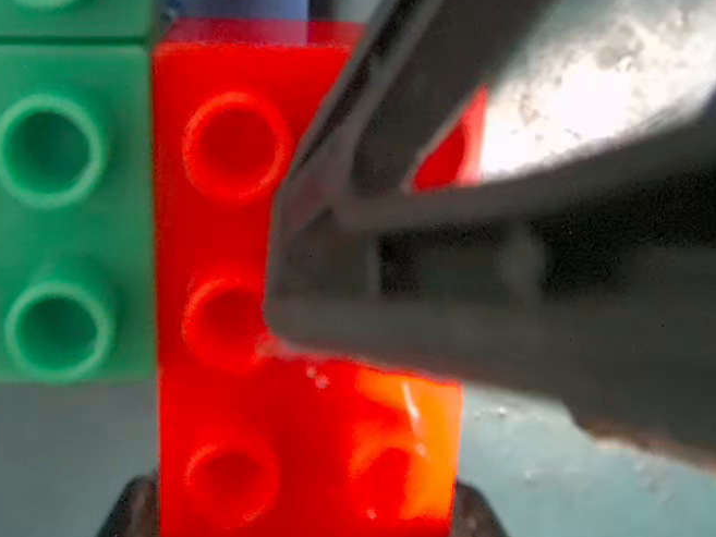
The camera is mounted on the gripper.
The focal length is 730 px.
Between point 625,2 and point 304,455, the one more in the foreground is point 304,455.
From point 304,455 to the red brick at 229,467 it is 0.8 cm.
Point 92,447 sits 11.7 cm from the camera.
